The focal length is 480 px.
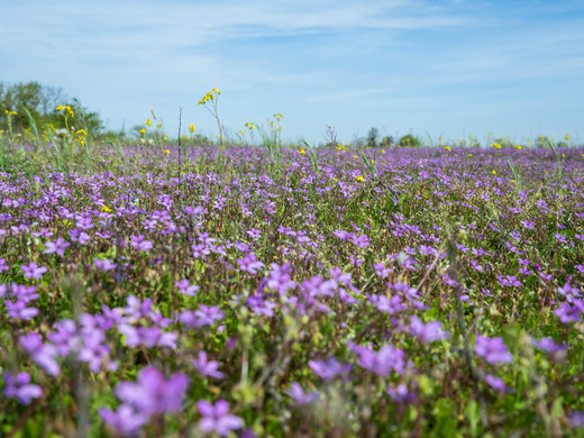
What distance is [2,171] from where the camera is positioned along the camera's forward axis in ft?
22.6

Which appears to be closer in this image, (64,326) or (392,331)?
(64,326)

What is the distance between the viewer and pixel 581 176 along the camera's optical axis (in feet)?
32.3

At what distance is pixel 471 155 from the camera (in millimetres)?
14041

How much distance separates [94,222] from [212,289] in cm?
160

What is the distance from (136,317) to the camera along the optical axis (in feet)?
6.53

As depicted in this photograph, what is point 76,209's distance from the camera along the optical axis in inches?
184

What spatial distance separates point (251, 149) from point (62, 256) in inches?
423

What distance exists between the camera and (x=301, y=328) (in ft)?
8.16

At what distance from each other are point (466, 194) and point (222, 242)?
400 cm

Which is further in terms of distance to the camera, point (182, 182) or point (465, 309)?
point (182, 182)

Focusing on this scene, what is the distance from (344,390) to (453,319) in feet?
5.52

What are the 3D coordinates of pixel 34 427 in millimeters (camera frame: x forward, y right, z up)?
(1793, -977, -789)

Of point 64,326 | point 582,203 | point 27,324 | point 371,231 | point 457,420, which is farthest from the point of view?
point 582,203

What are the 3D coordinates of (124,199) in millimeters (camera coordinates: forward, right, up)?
(4511, -1590, 185)

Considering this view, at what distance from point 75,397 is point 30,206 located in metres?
2.96

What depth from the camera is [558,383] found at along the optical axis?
7.94ft

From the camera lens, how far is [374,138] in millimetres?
20962

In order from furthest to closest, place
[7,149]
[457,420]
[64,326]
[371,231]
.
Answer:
[7,149] > [371,231] > [457,420] > [64,326]

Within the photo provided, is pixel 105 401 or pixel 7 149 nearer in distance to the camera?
pixel 105 401

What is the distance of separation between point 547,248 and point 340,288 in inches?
114

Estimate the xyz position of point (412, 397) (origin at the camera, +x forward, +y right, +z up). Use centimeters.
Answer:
(181, 44, -66)

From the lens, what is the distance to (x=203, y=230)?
4196 mm
